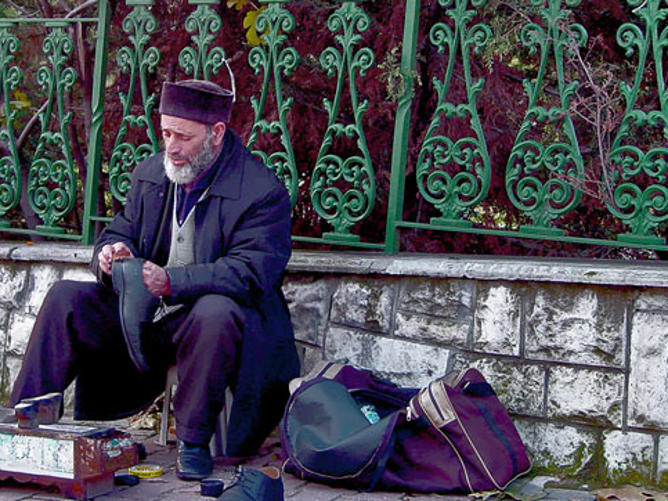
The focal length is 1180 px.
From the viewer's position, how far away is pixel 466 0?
16.6ft

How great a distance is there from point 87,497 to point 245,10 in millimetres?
3275

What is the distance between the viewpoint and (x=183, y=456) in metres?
4.53

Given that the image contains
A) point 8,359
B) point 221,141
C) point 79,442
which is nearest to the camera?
point 79,442

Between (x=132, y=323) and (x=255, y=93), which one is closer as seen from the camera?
(x=132, y=323)

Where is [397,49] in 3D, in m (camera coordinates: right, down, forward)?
(0.30, -0.95, 5.58)

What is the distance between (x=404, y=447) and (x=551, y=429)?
612 millimetres

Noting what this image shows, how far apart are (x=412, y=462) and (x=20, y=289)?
239cm

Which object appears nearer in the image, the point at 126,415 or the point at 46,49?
the point at 126,415

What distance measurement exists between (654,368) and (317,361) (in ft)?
4.72

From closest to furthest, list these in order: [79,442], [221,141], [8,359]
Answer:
[79,442] < [221,141] < [8,359]

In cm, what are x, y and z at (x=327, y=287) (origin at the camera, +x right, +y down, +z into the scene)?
(-3, 16, 519)

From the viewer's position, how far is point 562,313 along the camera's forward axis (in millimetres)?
4667

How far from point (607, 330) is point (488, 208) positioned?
210cm

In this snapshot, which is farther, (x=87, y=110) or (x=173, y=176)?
(x=87, y=110)

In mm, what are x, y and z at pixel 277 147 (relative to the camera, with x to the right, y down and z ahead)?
(-308, -559, 6411)

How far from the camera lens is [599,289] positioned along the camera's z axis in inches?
181

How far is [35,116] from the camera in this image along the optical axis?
6308 millimetres

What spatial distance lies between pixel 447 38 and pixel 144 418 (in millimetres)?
2234

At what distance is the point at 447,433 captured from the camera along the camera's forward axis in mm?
4395

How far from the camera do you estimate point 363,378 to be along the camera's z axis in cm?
474

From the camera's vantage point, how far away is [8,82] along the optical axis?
240 inches

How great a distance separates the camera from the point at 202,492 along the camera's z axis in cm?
429
